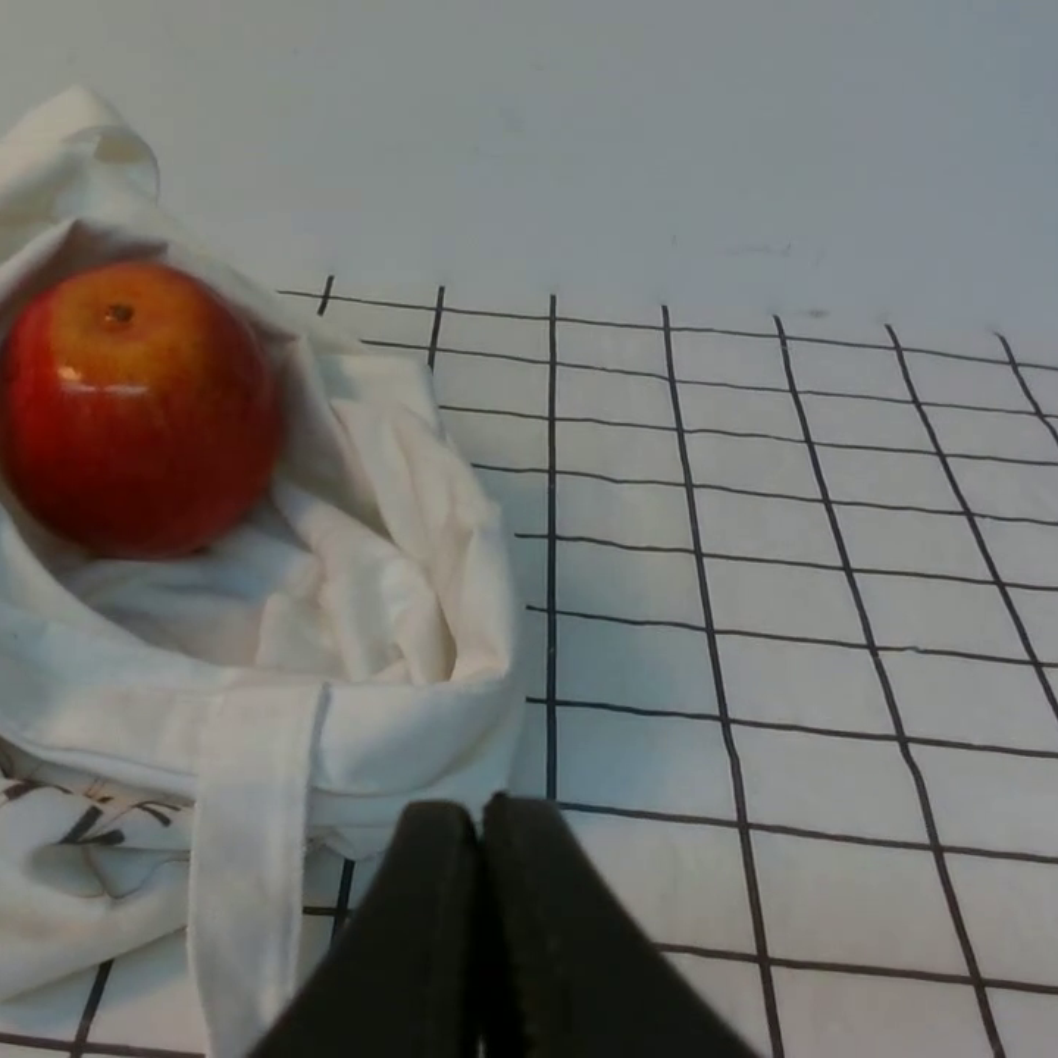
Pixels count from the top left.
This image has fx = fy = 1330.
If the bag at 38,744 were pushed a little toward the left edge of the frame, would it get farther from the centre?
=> yes
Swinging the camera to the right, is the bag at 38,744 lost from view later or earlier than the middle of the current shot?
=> earlier
